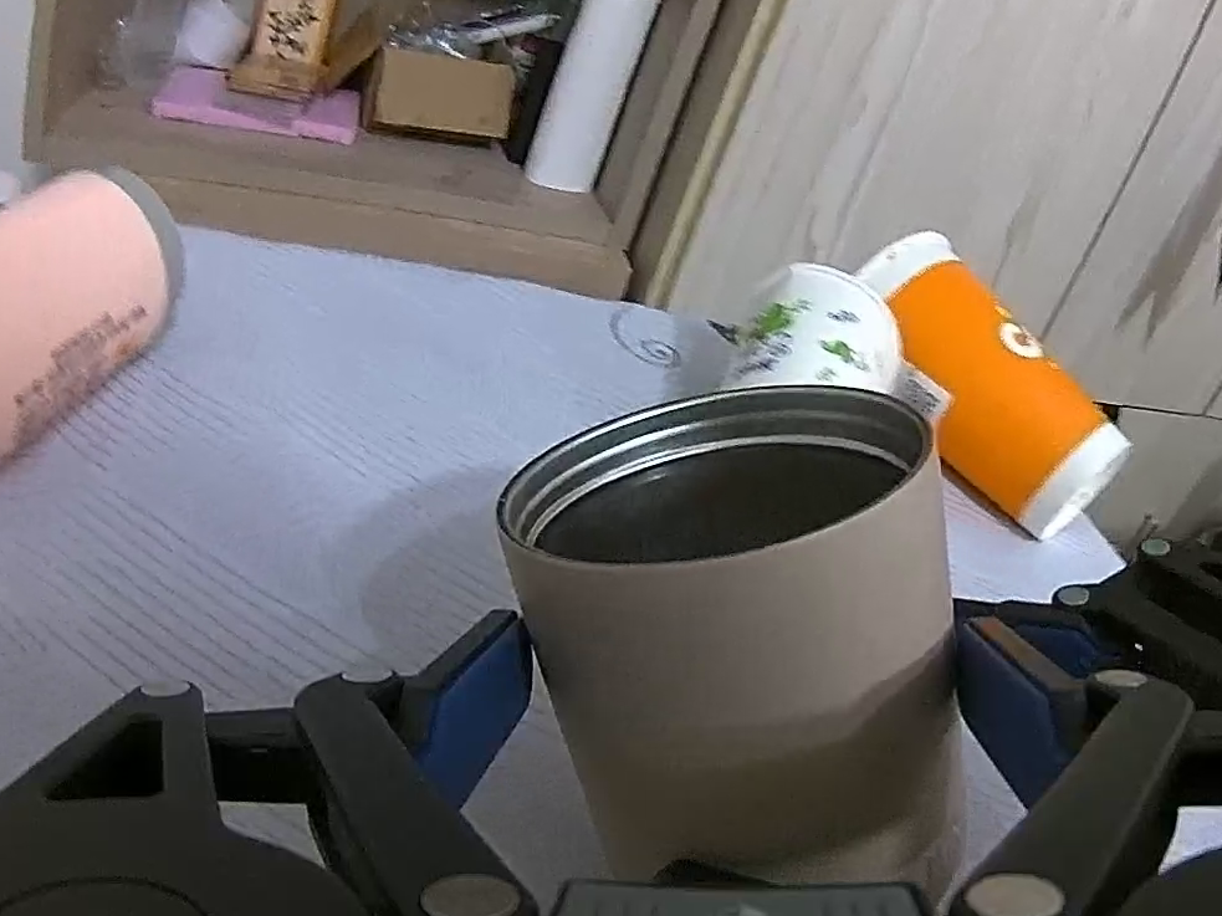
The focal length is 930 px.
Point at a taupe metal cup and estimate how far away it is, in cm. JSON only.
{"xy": [745, 630], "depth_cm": 11.8}
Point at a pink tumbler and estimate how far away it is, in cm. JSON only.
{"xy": [5, 344], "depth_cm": 18.1}
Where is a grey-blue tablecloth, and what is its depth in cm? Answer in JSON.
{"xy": [229, 444], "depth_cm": 25.3}
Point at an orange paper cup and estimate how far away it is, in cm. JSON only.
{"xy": [1000, 394], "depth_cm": 38.5}
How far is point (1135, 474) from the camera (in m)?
1.100
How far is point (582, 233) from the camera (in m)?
0.706
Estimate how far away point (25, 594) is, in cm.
17.6
